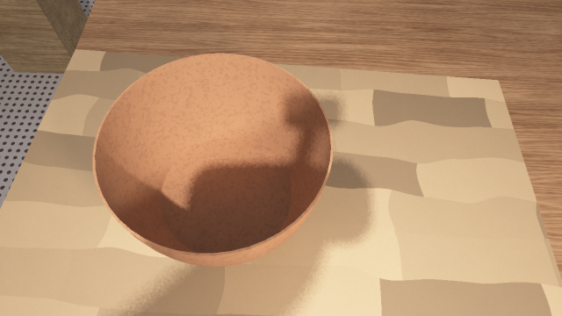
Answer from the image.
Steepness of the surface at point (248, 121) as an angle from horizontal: 69 degrees
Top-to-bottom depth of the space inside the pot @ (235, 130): 4.8 inches
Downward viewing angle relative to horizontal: 60 degrees
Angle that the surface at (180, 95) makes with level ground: 81 degrees
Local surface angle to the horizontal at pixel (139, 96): 87 degrees
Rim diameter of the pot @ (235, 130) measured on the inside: 8.5 inches
